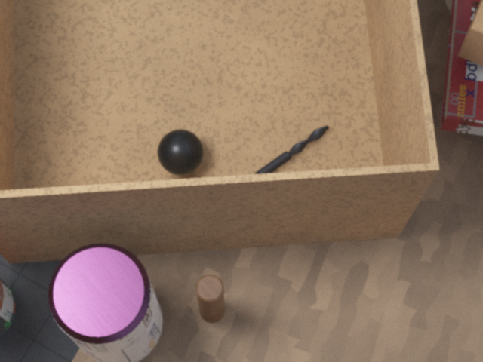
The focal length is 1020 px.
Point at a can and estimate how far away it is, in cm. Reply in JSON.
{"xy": [106, 303], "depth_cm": 65.2}
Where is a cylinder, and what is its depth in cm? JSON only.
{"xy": [210, 298], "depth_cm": 68.9}
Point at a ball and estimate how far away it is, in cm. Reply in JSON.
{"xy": [180, 151], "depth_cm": 77.2}
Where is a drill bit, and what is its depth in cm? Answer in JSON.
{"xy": [292, 151], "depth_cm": 80.3}
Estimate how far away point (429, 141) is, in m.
0.64
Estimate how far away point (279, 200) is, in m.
0.67
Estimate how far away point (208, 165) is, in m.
0.81
